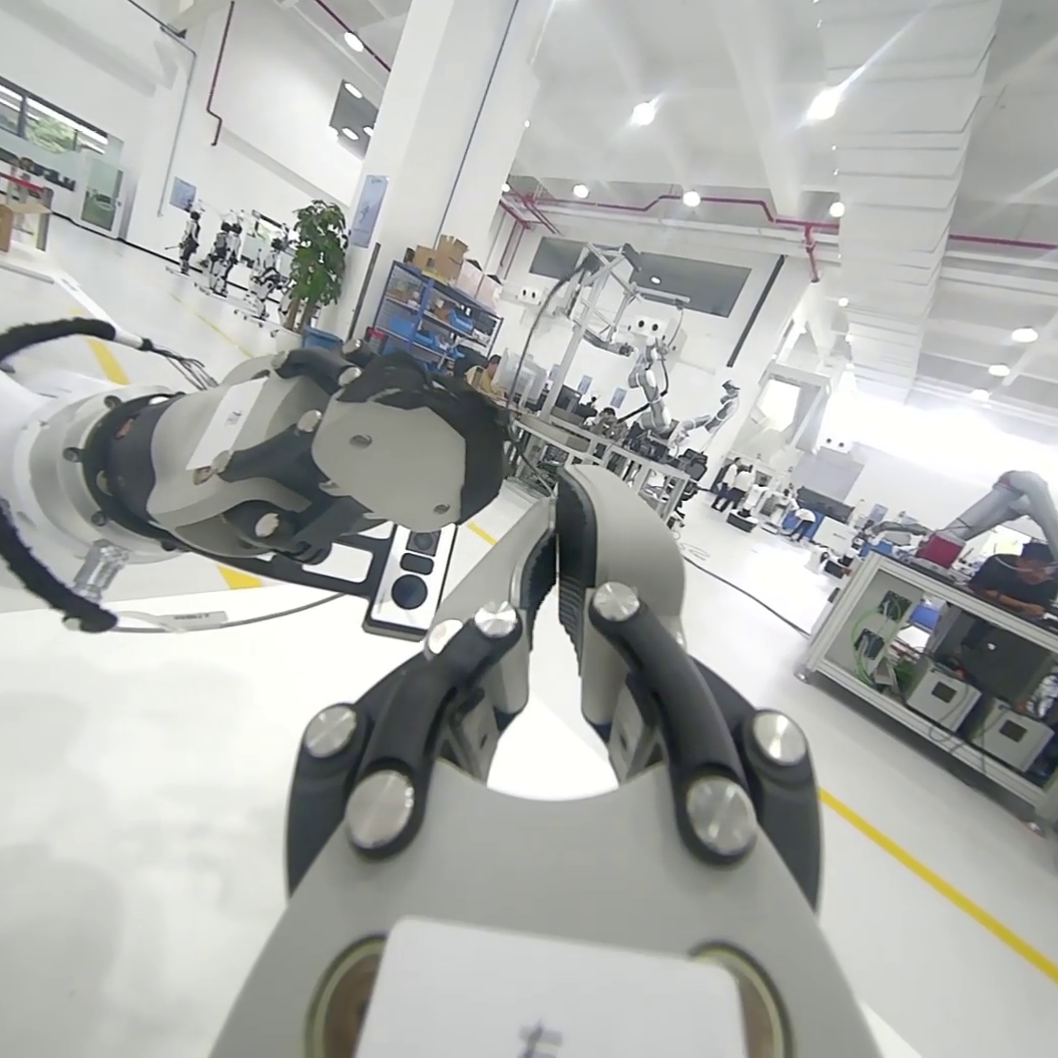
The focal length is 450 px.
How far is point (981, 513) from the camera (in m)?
2.804
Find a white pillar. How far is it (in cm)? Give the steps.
Position in the image: (460, 86)
Edges: (371, 143), (502, 181)
Span in pixels = sqrt((502 - 371)^2 + (181 - 143)^2) = 136 px
True span: about 134.1 cm
Distance = focal length * true span / span in pixels = 450 * 134.1 / 136 = 443.7 cm
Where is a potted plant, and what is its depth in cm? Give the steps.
Position in the image: (318, 270)
Edges: (312, 320), (323, 202)
Span in pixels = sqrt((323 - 312)^2 + (320 - 202)^2) = 119 px
True span: about 122.9 cm
Distance = focal length * true span / span in pixels = 450 * 122.9 / 119 = 464.7 cm
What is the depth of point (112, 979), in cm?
21.9
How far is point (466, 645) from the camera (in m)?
0.079
